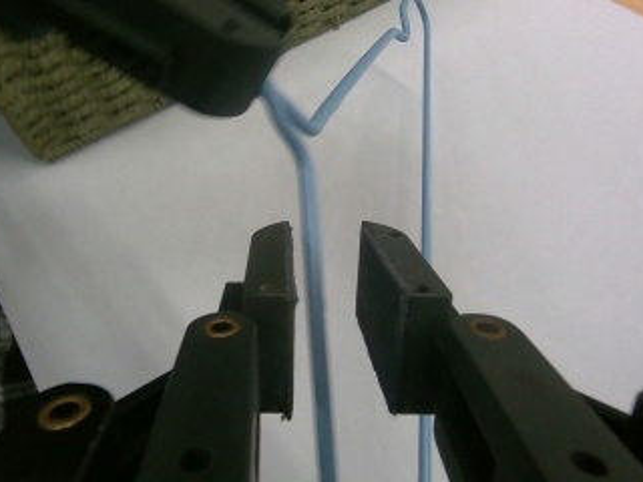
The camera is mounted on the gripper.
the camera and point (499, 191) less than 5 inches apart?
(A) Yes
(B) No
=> B
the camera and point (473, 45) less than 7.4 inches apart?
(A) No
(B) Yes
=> A
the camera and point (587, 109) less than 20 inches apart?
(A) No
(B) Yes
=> B
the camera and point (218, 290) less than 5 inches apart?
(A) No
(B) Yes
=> A
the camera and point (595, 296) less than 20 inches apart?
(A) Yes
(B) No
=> A
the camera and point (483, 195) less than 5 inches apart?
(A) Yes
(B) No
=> B
